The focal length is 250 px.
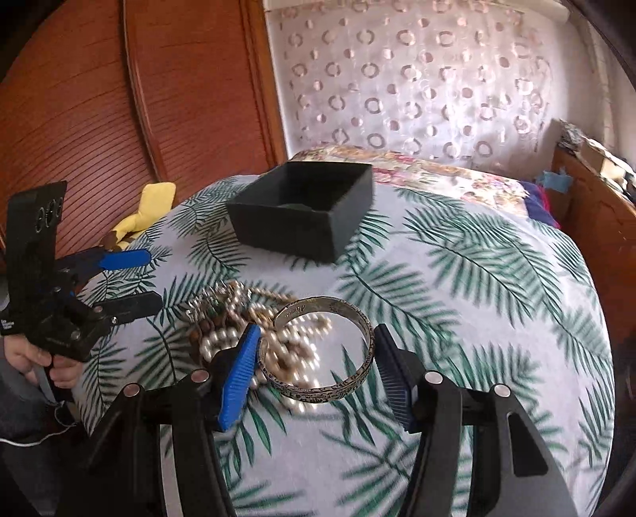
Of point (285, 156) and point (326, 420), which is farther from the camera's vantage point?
point (285, 156)

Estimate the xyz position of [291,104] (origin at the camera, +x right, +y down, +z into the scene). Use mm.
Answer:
(-241, -1546, 1932)

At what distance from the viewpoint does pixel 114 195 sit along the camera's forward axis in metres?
0.638

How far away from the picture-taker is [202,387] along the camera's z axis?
6.9 cm

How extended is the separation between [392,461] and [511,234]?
0.920ft

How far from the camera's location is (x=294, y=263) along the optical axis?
0.244 m

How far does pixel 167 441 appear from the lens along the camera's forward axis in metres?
0.117

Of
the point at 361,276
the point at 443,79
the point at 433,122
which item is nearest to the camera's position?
the point at 361,276

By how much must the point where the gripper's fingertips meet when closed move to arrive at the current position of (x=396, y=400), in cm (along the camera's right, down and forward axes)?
(2.8, 1.2, -5.2)

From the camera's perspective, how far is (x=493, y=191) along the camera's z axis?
0.898m

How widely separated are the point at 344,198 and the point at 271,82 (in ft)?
7.408

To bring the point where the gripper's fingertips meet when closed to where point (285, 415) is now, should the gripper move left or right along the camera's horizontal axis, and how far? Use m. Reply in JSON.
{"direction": "left", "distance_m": 0.021}

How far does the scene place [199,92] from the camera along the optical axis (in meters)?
0.781

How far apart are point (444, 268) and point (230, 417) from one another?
212 mm

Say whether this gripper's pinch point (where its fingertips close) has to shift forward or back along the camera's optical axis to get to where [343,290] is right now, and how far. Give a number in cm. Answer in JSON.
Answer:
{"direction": "forward", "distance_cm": 7.9}

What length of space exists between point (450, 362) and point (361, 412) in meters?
0.070

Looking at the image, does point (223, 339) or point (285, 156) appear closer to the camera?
point (223, 339)

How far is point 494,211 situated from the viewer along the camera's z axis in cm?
27.0

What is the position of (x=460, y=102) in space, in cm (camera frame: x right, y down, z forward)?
(109.5, -126.5, 130.2)

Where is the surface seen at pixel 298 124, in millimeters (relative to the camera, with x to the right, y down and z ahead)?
(-171, -1372, 2047)

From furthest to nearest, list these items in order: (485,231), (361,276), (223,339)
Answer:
(485,231)
(361,276)
(223,339)

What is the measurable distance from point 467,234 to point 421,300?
0.398 ft

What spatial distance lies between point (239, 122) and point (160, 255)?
107.5cm

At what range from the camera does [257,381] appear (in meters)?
0.149

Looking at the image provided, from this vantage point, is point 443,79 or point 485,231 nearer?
point 485,231

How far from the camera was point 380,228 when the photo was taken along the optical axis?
0.269 metres

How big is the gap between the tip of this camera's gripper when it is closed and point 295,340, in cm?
3.9
